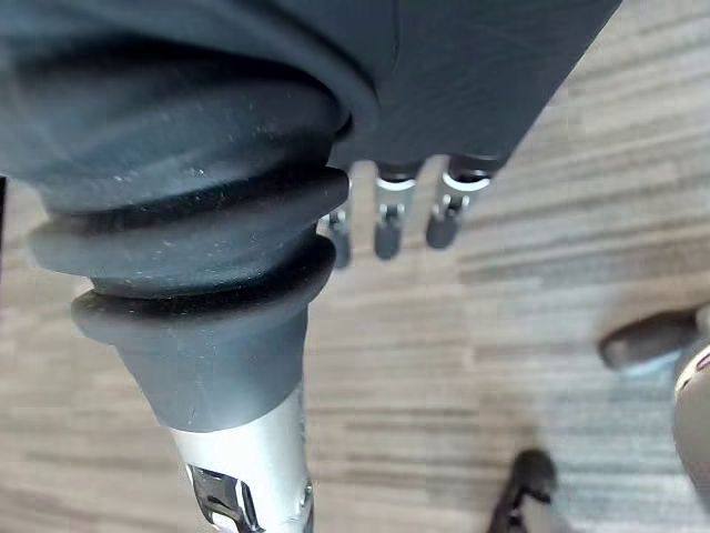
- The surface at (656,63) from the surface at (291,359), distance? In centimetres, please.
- 66.9 cm.
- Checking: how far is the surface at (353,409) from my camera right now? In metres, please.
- 0.580 m.
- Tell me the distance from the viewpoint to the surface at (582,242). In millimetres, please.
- 481 mm.
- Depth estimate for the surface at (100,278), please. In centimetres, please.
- 5.4 cm.
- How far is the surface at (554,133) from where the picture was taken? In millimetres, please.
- 496 mm.
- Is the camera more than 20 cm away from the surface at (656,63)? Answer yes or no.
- Yes.
